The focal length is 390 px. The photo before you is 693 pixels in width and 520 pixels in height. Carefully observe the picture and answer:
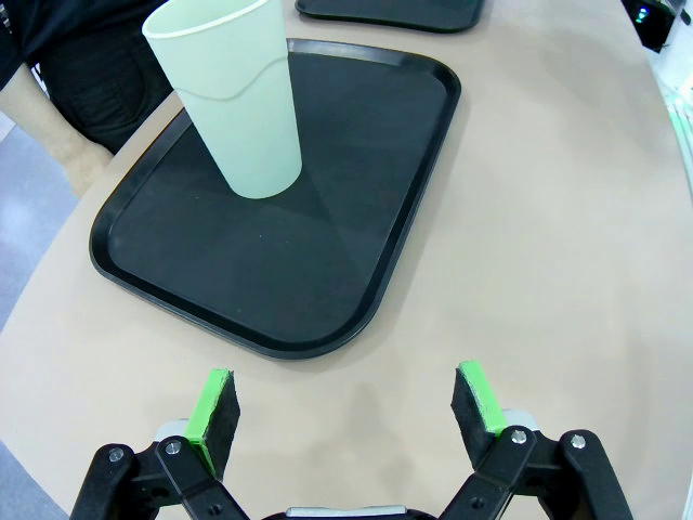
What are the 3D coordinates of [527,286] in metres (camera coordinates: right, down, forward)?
(0.130, 0.014, 0.259)

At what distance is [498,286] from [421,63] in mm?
262

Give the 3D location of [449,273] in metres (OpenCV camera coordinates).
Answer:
(0.073, 0.005, 0.269)

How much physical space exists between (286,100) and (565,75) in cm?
35.3

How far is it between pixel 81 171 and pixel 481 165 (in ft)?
1.661

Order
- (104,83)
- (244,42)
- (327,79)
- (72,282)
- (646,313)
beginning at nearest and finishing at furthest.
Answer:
(244,42) < (646,313) < (72,282) < (327,79) < (104,83)

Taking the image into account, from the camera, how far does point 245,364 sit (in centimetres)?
25.0

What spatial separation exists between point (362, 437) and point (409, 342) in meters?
0.067

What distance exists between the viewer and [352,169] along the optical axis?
319 mm

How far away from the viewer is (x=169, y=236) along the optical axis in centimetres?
30.3

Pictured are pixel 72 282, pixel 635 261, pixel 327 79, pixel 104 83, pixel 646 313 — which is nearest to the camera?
pixel 646 313

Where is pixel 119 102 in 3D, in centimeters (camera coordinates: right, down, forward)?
(-31.6, -23.0, 45.3)

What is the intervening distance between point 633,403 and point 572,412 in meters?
0.053

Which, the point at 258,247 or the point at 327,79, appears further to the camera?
the point at 327,79

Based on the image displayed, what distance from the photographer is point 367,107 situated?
357 millimetres

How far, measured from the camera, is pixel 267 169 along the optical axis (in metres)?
0.288

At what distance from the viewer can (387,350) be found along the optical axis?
246 mm

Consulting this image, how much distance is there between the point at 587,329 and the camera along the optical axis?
0.780 feet

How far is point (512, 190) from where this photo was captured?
0.301m

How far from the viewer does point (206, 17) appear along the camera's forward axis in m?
0.223

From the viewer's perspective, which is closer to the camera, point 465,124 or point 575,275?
point 575,275

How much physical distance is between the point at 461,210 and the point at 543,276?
81 millimetres

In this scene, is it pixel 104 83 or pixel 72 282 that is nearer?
pixel 72 282
